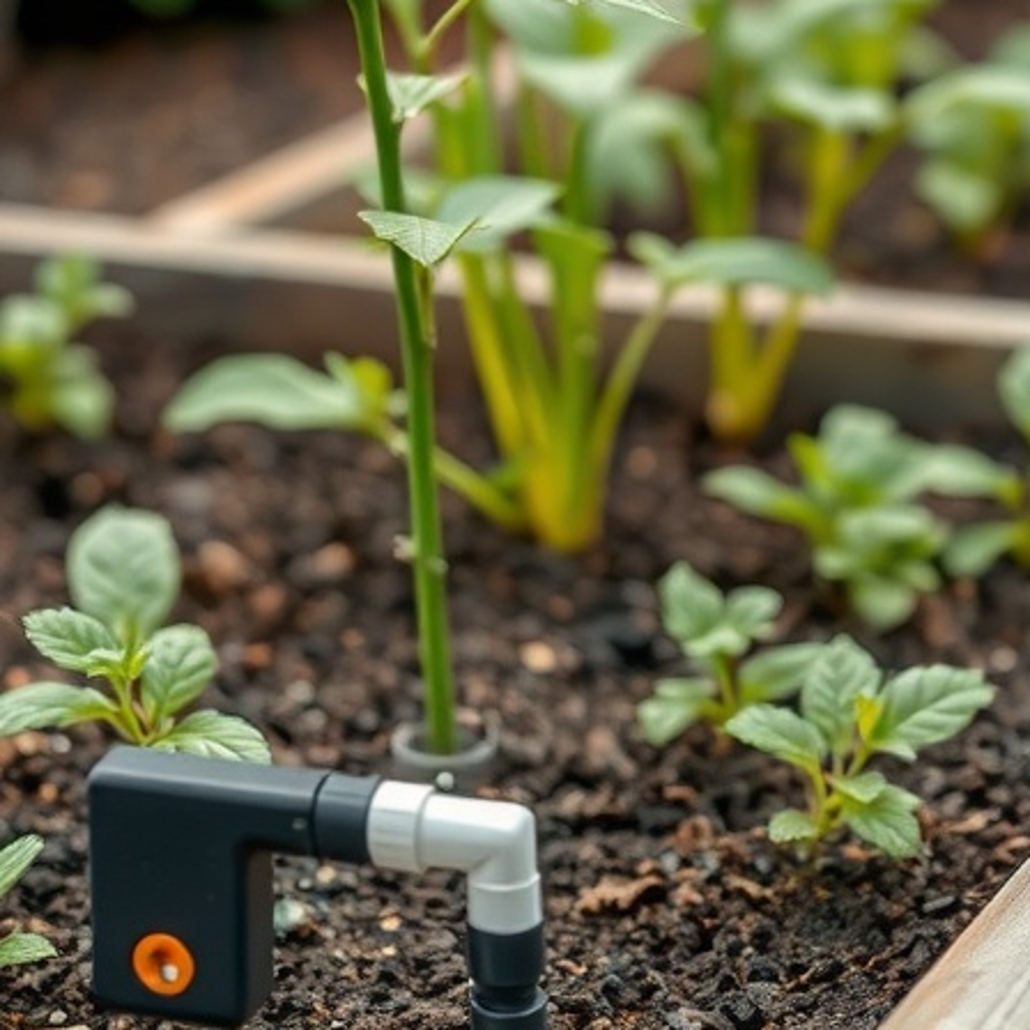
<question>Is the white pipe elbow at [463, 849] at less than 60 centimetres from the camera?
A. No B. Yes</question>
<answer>A</answer>
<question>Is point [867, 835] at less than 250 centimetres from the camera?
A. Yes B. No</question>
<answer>A</answer>
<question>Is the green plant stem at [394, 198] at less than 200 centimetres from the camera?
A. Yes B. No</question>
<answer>A</answer>
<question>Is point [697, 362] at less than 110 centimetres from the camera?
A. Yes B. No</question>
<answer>B</answer>
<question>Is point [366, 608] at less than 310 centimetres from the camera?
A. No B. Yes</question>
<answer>B</answer>
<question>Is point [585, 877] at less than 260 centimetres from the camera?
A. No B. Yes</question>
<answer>B</answer>
